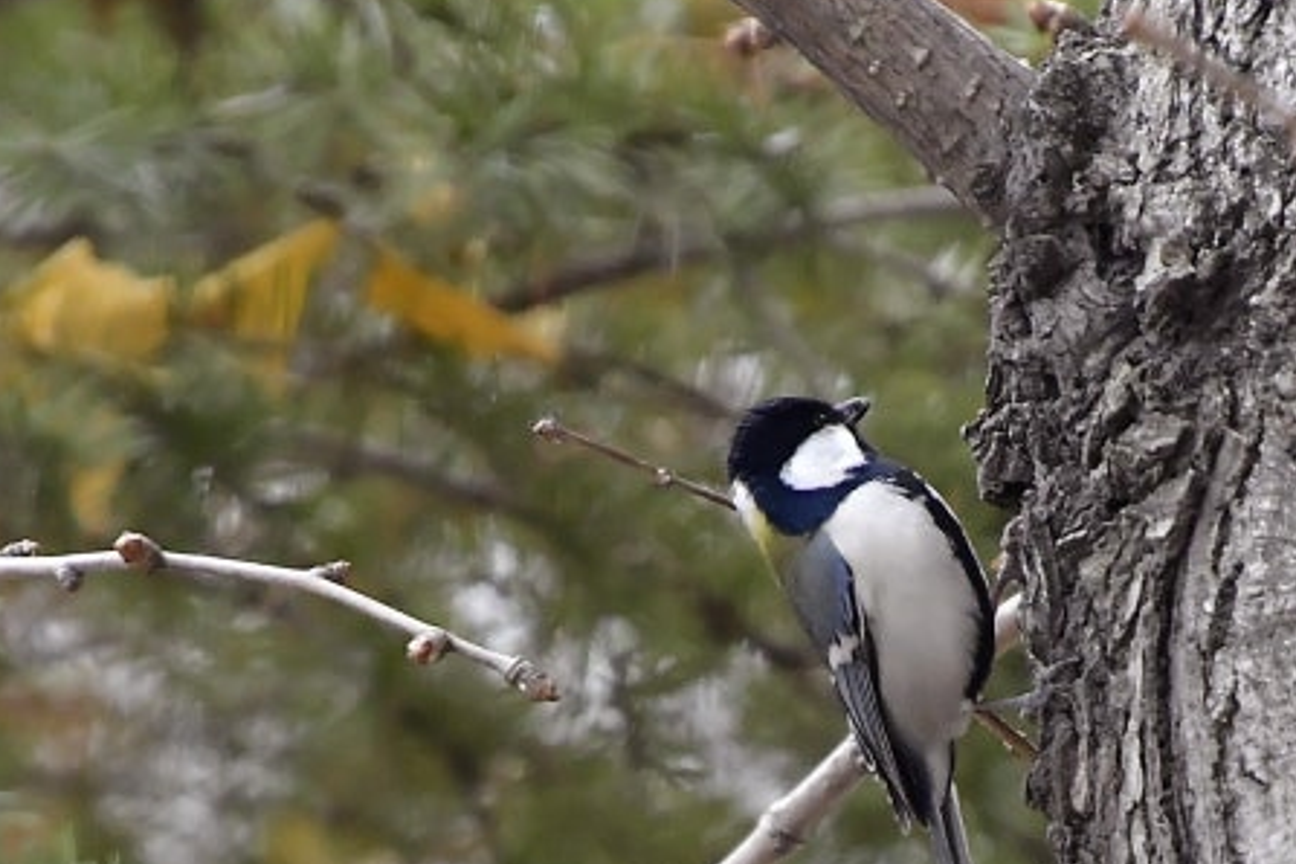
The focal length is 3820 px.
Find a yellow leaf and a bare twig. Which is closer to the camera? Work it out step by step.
Yellow leaf: pixel (456, 314), depth ≈ 94.3 cm
Bare twig: pixel (624, 459), depth ≈ 75.6 cm
Comparison: 75.6 < 94.3
Closer to the camera: bare twig
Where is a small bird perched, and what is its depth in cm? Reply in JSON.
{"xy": [877, 610], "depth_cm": 91.9}
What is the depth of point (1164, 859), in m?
0.654
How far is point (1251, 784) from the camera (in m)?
0.646
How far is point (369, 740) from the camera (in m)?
0.966
